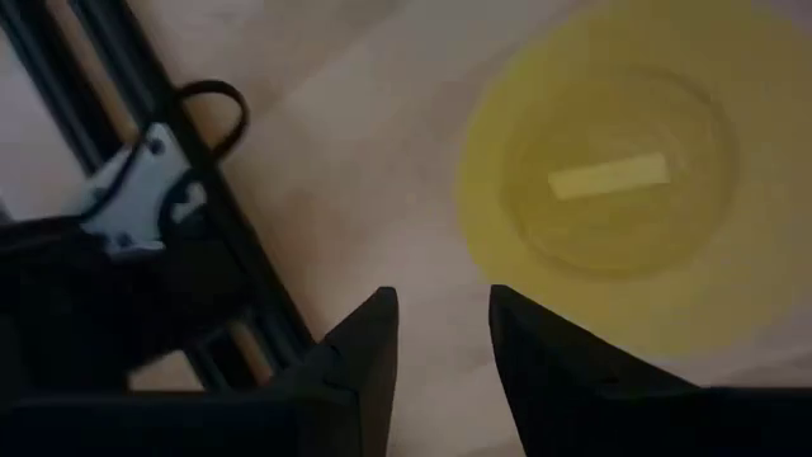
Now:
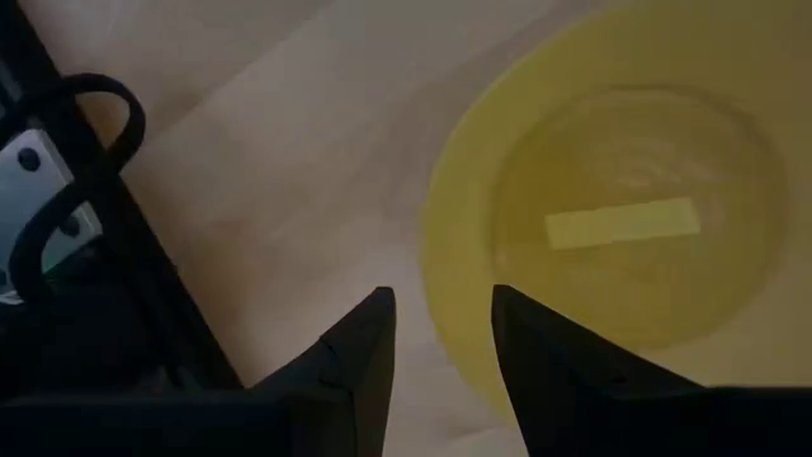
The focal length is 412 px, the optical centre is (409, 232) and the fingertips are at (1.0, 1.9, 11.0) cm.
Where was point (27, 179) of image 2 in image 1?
[155, 162]
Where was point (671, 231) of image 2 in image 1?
[648, 182]
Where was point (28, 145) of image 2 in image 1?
[157, 136]
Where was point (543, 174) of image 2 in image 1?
[547, 140]
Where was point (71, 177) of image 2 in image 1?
[187, 160]
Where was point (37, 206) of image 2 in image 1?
[165, 182]
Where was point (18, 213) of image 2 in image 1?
[148, 189]
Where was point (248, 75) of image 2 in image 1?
[318, 76]
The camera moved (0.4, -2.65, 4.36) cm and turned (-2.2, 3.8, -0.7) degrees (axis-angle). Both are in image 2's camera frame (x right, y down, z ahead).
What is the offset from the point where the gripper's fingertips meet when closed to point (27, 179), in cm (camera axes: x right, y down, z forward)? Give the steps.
Same point in image 1: (155, 162)
Lens distortion: small
With the camera's turn undone = (155, 162) rotated by (2.2, -3.8, 0.7) degrees = (114, 139)
Shift in x = 114 - 27 = 87 px
Pixels from centre = 114 - 409 = -295 px
Depth = (focal length * move right - pixels from centre * move ahead) / shift = (412 * 0.4 - (-295) * 4.36) / 87 = (164.8 - (-1286.2)) / 87 = 1451 / 87 = 16.7 cm
Right of the camera ≈ -15.7 cm
Down from the camera ≈ -2.2 cm
Offset = (right, down, depth) - fingertips = (-15.7, -2.2, 16.7) - (1.0, 1.9, 11.0) = (-16.7, -4.1, 5.7) cm
Is that point where the fingertips would close? no
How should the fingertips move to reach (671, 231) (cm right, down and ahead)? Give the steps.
Same point in image 1: (648, 182)
Lens distortion: small
With the camera's turn undone = (648, 182) rotated by (2.2, -3.8, 0.7) degrees = (615, 171)
Shift in y = 171 - 231 = -60 px
Pixels from centre = 171 - 232 = -61 px
Depth = (focal length * move down - pixels from centre * move ahead) / shift = (412 * (-2.65) - (-61) * 4.36) / (-60) = (-1091.8 - (-265.96)) / (-60) = -825.84 / (-60) = 13.8 cm
Right of the camera = (x - centre x) * depth / focal length = (671 - 409) * 13.8 / 412 = 8.8 cm
Down from the camera = (y - centre y) * depth / focal length = (231 - 232) * 13.8 / 412 = 0.0 cm
Offset = (right, down, depth) - fingertips = (8.8, 0.0, 13.8) - (1.0, 1.9, 11.0) = (7.8, -1.9, 2.8) cm
Is that point where the fingertips would close? no
